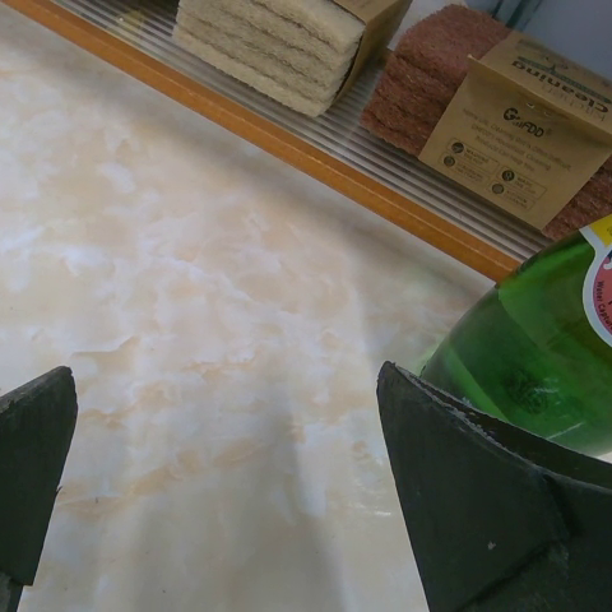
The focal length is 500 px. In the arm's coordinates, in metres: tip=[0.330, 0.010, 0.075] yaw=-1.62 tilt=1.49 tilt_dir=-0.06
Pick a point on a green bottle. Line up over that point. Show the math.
Green bottle: at (550, 356)
Spot straight below the gripper: (208, 451)
Gap right in the image ≈ 0.097 m
Gap up in the image ≈ 0.007 m
Image right, in the arm's axes = (cos(yaw), sin(yaw)) = (cos(-1.62), sin(-1.62)) = (-0.049, -0.999)
Image up, in the arm's axes = (-sin(yaw), cos(yaw)) = (0.999, -0.049)
Move = gap right × image right + gap up × image up = 0.097 × (-0.049, -0.999) + 0.007 × (0.999, -0.049) = (0.002, -0.097) m
Target = tip + move = (0.330, 0.010) + (0.002, -0.097) = (0.332, -0.087) m
Distance to move = √(0.002² + (-0.097)²) = 0.097 m
Lined up to begin with (within 0.02 m)? 0.097 ≥ 0.02, so no
